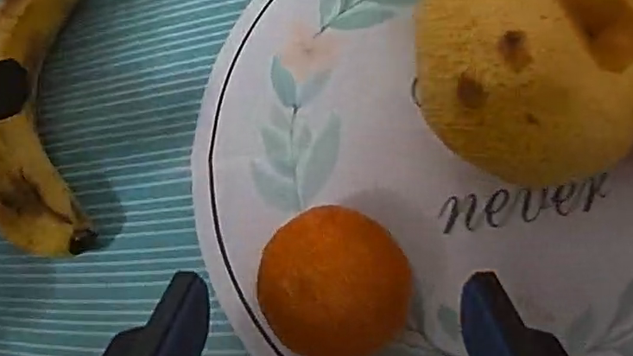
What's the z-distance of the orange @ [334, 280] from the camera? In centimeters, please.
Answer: Approx. 11.9 cm.
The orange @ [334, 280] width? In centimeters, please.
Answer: Approx. 3.8 cm.
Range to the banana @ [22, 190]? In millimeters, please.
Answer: Approx. 151 mm.
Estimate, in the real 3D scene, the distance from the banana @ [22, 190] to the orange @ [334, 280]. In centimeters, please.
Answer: Approx. 10.8 cm.
